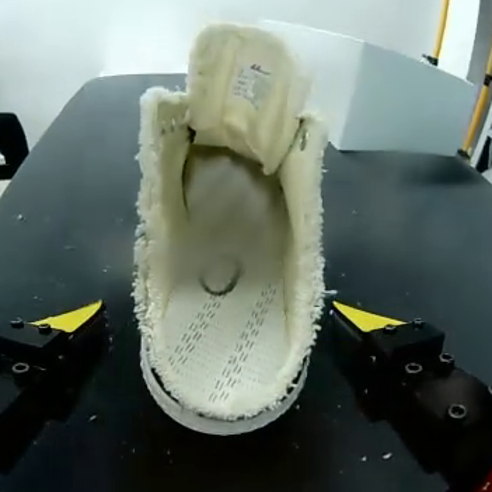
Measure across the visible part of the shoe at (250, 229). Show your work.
True size ≈ 7.4 cm
Edge pixels: (139, 228), (320, 231)
Size in pixels = √((320 - 139)² + (231 - 228)²) = 181 px
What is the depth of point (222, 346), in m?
0.128
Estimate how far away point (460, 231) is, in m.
0.232
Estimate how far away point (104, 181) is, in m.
0.249
